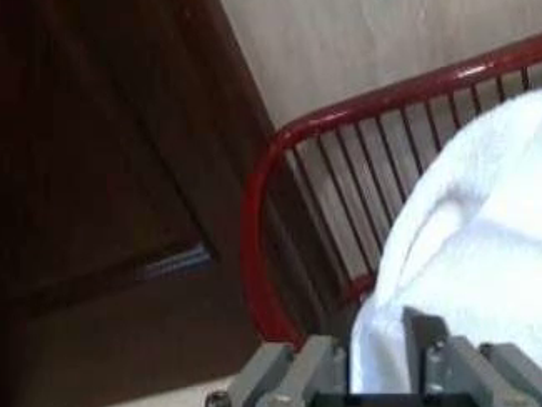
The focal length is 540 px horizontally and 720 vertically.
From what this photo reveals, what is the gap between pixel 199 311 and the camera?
77.8 centimetres

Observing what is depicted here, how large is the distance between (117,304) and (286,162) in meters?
0.436

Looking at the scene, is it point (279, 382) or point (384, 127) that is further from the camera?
point (384, 127)

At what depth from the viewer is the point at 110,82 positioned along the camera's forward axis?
60.5 centimetres

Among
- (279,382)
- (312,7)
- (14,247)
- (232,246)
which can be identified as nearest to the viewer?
(279,382)

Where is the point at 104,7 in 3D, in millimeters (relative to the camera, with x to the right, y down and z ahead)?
(-163, -146, 557)

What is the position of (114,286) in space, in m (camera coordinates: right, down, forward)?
(-0.211, 0.083, 0.789)

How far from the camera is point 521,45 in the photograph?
1.166 feet

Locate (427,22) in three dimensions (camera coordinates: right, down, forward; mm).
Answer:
(116, -100, 384)

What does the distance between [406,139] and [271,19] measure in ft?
0.424

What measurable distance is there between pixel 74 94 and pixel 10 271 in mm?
292

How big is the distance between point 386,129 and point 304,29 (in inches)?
3.51

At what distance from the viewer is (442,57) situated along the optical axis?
1.297 ft

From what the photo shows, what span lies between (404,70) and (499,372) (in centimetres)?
28.5

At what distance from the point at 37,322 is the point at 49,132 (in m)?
0.297

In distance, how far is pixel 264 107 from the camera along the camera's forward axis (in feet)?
1.492

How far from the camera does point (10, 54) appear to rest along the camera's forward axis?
2.015 ft

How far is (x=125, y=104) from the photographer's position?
2.024ft

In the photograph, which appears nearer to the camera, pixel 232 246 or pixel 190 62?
pixel 190 62

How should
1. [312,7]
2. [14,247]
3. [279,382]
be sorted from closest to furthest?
1. [279,382]
2. [312,7]
3. [14,247]

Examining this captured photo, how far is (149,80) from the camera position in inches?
23.35

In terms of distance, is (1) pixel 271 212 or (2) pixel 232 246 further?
(2) pixel 232 246

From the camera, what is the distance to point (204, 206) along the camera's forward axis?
26.36 inches
